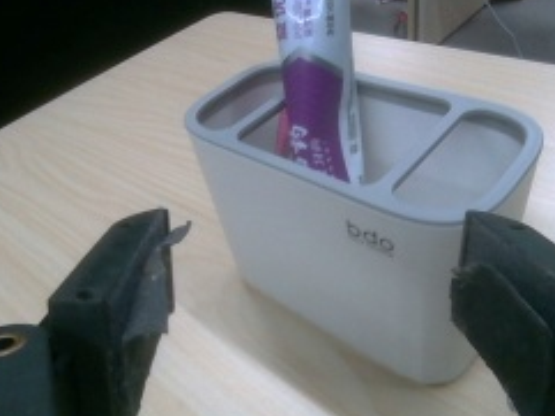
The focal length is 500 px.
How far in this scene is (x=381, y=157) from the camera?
0.261 meters

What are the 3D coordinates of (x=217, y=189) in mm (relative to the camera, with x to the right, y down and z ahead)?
(-30, -9, 250)

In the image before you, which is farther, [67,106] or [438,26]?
[438,26]

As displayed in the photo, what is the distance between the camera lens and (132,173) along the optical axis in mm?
413

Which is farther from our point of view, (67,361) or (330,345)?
(330,345)

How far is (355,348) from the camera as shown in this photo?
0.258 m

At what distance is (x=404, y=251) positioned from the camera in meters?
0.179

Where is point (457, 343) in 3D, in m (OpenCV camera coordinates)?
(0.077, 0.058, 0.214)

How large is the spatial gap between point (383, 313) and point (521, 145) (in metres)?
0.088

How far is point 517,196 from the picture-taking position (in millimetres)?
176

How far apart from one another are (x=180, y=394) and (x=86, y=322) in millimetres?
207

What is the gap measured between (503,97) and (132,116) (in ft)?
1.101

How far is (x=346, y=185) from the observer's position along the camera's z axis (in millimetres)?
183

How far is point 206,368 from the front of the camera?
0.266 m

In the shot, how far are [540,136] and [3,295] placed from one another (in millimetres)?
325

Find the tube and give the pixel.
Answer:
(312,60)

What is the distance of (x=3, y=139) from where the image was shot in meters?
0.491
